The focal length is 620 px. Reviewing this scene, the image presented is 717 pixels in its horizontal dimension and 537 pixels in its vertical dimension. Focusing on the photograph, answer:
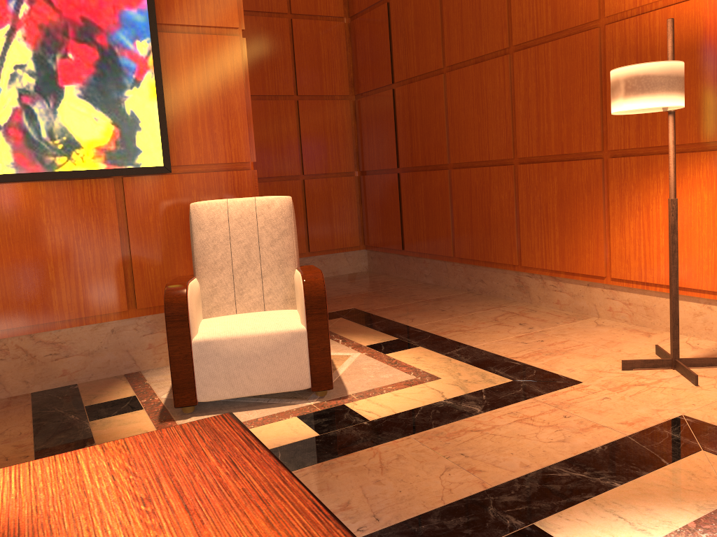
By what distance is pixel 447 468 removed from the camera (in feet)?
7.14

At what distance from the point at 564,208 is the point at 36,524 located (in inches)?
150

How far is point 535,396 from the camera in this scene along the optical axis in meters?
2.79

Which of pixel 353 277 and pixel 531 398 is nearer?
pixel 531 398

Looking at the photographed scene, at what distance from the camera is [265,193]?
6157mm

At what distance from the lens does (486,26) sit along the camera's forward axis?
467cm

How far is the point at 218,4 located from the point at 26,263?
5.95 ft

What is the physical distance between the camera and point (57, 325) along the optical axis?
3364mm

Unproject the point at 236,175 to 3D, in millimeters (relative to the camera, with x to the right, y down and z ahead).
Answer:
(-741, -412, 3765)

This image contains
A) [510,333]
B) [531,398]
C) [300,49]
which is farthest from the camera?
[300,49]

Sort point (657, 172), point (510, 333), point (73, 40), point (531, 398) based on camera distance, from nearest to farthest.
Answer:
point (531, 398), point (73, 40), point (657, 172), point (510, 333)

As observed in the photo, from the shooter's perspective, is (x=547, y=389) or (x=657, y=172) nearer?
(x=547, y=389)

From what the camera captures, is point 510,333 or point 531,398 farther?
point 510,333

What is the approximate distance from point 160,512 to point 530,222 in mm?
3892

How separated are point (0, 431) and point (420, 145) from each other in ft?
12.9

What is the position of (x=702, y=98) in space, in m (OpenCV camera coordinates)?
(1.82, -0.77, 3.28)

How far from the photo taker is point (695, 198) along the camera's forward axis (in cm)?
337

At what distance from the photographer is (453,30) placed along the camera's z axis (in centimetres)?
501

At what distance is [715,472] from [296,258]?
2.09m

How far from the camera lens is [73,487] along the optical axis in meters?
1.07

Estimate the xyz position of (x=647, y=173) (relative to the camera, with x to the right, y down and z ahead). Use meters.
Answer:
(1.68, -0.41, 3.61)

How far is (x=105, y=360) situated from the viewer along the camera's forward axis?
351 centimetres

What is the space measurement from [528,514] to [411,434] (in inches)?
27.2
